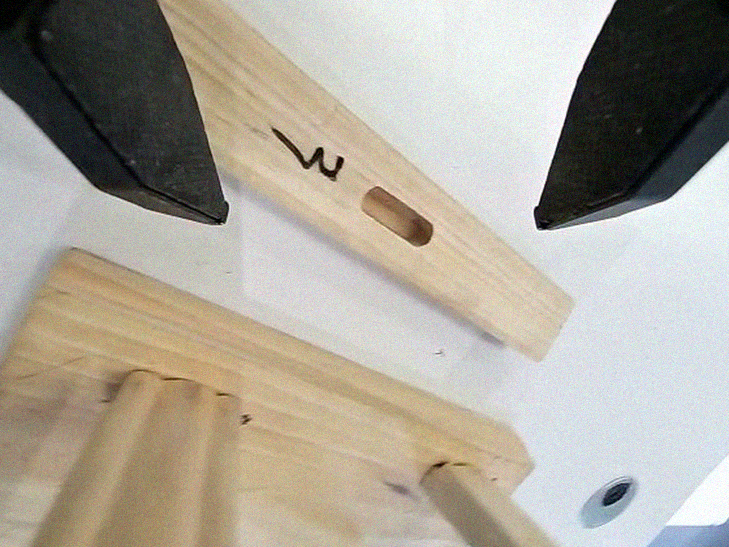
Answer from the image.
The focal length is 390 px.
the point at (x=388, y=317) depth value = 18.2 centimeters
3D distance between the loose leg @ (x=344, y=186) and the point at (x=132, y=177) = 6.9 centimeters
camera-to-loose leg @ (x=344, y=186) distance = 12.5 centimeters
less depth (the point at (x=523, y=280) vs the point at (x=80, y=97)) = the point at (x=80, y=97)
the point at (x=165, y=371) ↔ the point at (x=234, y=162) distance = 7.3 centimeters
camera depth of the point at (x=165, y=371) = 13.3 centimeters
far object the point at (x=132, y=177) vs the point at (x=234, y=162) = the point at (x=234, y=162)
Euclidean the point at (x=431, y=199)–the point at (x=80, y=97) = 10.6 centimeters
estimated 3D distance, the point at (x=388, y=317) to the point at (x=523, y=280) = 6.2 centimeters
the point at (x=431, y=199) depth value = 13.8 centimeters
